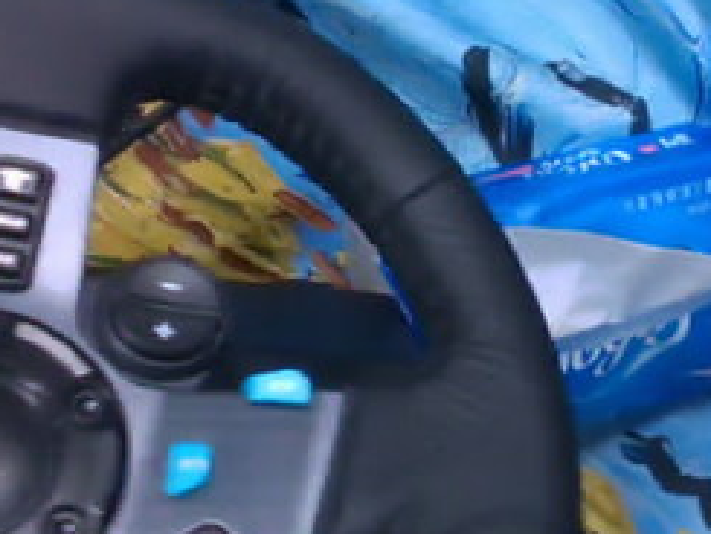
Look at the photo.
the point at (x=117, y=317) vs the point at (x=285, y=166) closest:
point at (x=117, y=317)
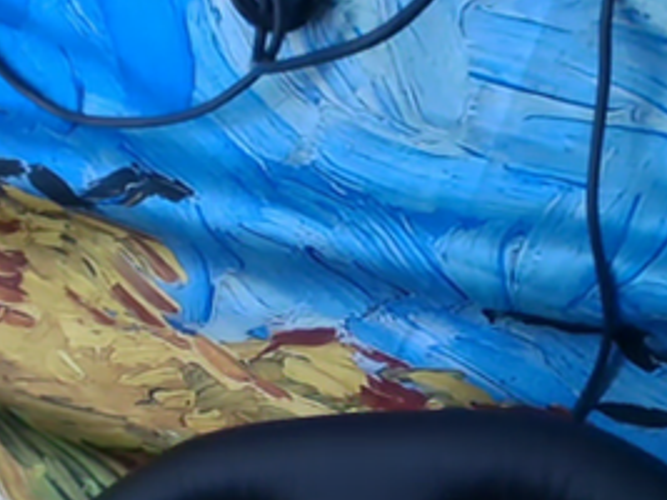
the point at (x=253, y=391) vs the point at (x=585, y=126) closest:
point at (x=585, y=126)
